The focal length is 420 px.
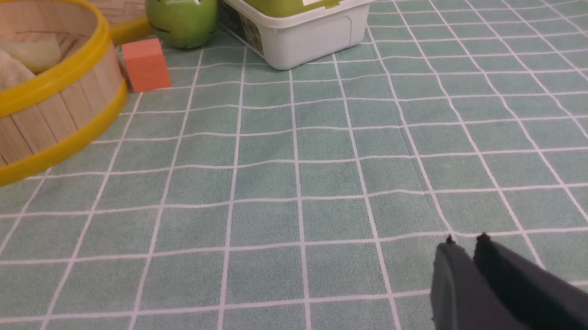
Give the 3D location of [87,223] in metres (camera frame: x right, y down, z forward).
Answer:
(-0.146, 0.035, 0.286)

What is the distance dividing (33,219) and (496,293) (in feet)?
0.991

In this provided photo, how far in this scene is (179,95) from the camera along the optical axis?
40.2 centimetres

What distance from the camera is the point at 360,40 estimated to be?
0.469 meters

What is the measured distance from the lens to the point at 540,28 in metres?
0.502

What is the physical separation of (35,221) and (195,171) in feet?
0.369

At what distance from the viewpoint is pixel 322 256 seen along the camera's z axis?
0.859ft

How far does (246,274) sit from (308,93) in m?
0.207

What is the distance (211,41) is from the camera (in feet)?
1.586

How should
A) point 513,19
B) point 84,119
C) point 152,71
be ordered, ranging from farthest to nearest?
point 513,19, point 152,71, point 84,119

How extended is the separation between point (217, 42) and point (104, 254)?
0.297 meters

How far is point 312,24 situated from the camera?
41.1cm

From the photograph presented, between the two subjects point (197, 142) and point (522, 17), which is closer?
point (197, 142)

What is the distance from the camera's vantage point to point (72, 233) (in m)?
0.280

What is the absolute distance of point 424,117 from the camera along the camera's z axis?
371mm

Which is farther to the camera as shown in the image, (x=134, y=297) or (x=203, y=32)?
(x=203, y=32)

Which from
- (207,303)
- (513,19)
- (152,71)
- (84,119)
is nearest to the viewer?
(207,303)

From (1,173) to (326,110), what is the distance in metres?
0.261

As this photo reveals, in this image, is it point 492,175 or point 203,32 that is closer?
point 492,175

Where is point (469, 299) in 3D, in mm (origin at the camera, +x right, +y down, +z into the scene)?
(34, 26, 86)

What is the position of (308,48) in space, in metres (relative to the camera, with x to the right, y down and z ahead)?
(0.006, -0.128, 0.430)

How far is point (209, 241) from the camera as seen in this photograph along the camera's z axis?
27.2cm

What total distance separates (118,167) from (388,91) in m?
0.251
